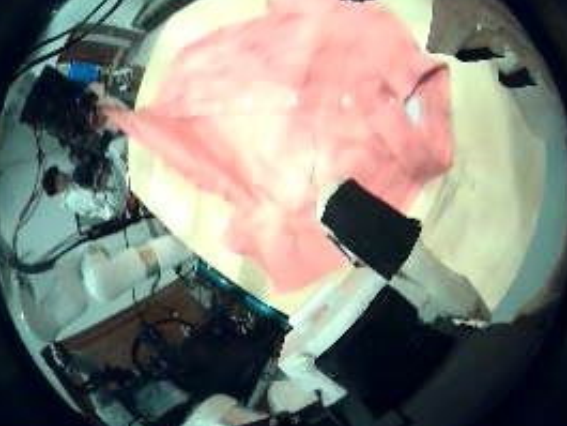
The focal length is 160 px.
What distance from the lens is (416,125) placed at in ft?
0.468

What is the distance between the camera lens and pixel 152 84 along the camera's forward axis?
0.331 metres

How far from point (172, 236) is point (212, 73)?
43.3 cm

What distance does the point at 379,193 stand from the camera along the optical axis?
18.2cm

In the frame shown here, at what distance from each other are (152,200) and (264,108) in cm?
46.0

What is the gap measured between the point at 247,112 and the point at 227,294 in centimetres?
46.5

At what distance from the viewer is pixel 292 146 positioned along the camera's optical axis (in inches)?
8.78

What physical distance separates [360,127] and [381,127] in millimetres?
27

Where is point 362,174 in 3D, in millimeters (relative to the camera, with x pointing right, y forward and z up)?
(99, 186, 47)

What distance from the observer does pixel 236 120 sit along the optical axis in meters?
0.247

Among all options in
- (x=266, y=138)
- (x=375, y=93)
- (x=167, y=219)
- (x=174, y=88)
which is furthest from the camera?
(x=167, y=219)

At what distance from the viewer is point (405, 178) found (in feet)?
0.539

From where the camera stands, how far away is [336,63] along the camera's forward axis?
0.535 ft

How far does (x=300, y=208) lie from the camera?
8.60 inches

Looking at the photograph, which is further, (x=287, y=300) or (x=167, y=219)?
(x=167, y=219)

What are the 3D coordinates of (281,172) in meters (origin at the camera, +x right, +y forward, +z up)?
(-0.003, 0.239, 0.061)

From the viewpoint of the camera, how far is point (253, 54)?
0.200 metres

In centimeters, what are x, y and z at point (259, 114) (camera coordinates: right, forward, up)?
(-3.8, 22.8, 15.7)

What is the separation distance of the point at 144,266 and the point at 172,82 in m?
0.485

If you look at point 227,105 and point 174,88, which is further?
point 174,88

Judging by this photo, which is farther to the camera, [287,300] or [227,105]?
[287,300]

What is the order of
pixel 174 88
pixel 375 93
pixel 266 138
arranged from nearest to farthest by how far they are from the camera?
pixel 375 93 < pixel 266 138 < pixel 174 88

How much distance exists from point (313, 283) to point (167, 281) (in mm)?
1883
